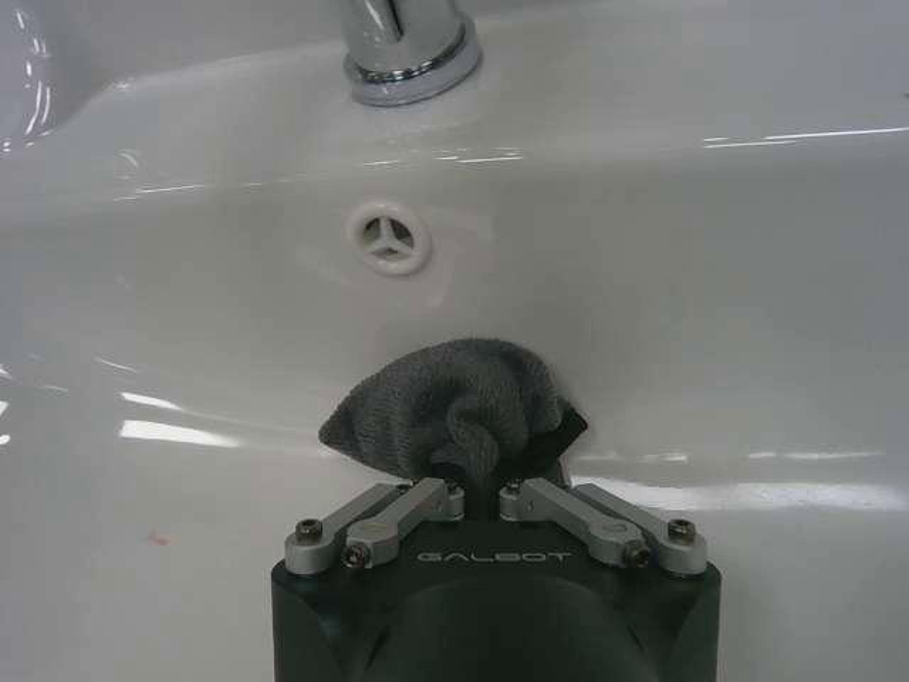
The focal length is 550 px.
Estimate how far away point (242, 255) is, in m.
0.193
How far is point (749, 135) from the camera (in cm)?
13.5
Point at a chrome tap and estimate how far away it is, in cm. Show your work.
Position in the image: (415, 49)
Edges: (350, 53), (480, 53)
Apparent span = 480 - 350 = 130 px
True span ~ 4.3 cm
Depth = focal length * true span / apparent span = 550 * 4.3 / 130 = 18.2 cm
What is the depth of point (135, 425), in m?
0.244
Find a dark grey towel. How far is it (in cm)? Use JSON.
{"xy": [431, 415], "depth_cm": 18.0}
